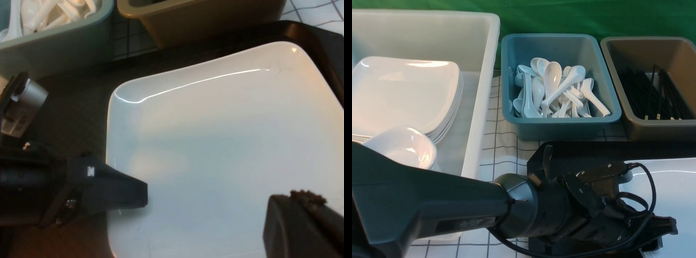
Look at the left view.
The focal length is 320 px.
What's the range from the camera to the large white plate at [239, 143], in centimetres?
Roughly 35.1 centimetres from the viewpoint.
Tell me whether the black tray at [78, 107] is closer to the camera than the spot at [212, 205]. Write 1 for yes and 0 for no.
0
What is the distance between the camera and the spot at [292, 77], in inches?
14.8 inches.
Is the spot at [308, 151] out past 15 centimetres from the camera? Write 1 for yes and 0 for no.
1
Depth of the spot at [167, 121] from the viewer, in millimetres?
Looks like 395 millimetres.
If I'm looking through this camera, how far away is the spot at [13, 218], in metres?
It's about 0.238 metres away.
